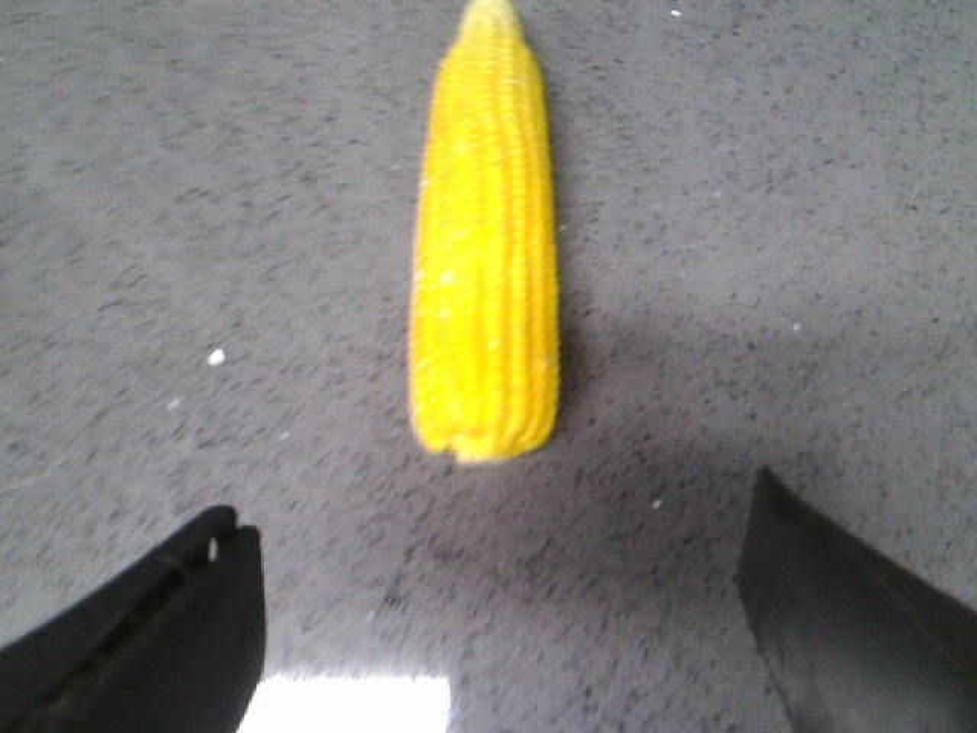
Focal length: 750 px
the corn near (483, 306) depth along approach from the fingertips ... 141 mm
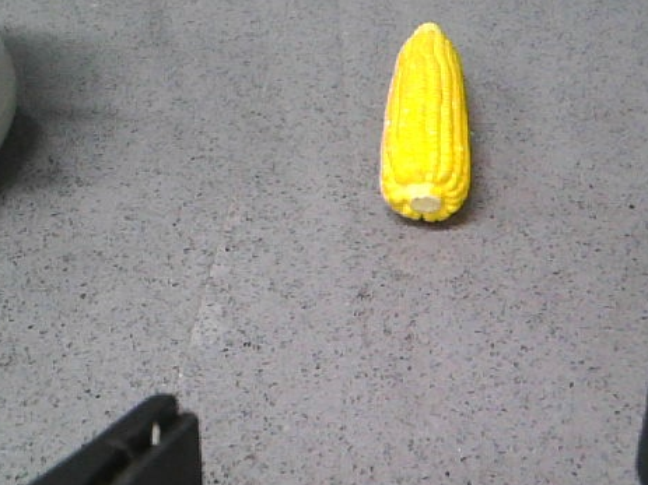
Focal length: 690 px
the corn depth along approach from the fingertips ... 266 mm
